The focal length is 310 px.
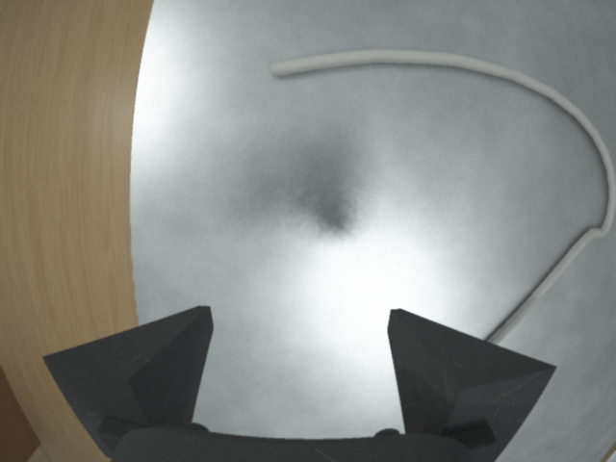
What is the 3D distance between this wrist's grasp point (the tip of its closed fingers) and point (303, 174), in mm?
66

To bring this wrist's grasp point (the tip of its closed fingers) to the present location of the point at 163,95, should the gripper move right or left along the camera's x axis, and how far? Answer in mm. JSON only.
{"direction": "left", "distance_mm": 67}

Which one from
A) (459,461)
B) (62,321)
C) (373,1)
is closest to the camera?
(459,461)

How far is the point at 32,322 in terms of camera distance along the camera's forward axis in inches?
43.40

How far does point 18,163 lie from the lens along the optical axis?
3.010 ft

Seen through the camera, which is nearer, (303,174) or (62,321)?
(303,174)

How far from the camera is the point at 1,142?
0.887m

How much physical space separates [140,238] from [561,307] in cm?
27.6

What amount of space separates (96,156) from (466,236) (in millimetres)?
1207

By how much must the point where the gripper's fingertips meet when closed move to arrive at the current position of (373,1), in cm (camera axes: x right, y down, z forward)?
(3.5, -14.5, 1.3)

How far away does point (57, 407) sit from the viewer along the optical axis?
125.1 cm

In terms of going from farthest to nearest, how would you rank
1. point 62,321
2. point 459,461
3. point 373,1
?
point 62,321, point 373,1, point 459,461

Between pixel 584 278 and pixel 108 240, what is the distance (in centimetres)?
129.2

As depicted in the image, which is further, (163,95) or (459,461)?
(163,95)

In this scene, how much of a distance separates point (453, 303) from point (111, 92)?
1.209 meters

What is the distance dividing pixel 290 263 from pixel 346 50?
106 millimetres

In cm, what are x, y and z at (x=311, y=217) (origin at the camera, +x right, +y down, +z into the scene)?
(0.2, -0.7, 14.4)

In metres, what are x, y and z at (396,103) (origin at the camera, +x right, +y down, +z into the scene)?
(0.041, -0.060, 0.132)

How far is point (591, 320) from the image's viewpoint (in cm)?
17.0

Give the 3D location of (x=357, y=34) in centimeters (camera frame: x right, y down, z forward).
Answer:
(2.3, -9.3, 12.4)

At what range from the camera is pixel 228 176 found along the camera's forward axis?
13.9cm

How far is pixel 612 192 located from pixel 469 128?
0.444 ft

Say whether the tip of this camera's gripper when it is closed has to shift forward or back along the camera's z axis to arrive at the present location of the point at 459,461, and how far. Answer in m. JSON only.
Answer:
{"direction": "back", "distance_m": 0.071}

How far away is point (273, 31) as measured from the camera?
123 millimetres

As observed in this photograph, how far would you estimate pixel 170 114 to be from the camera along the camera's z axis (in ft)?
0.428

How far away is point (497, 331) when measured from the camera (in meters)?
0.163
